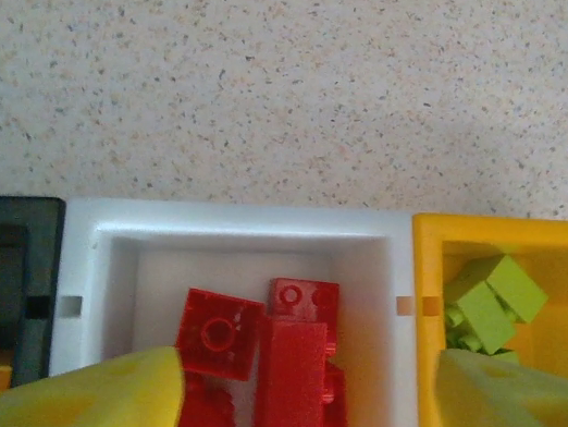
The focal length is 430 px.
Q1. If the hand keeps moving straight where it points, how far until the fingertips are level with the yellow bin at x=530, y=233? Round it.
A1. Roughly 3 inches.

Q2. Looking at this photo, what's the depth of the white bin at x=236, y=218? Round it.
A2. About 6 inches.

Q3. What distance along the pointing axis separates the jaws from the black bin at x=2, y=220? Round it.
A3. About 2 inches.

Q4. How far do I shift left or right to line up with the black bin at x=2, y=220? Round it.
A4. For the black bin at x=2, y=220: 4 inches to the left.

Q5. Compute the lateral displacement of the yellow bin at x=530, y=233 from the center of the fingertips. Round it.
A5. From here, 4 inches to the right.

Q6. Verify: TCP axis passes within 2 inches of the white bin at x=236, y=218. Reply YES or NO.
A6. YES.

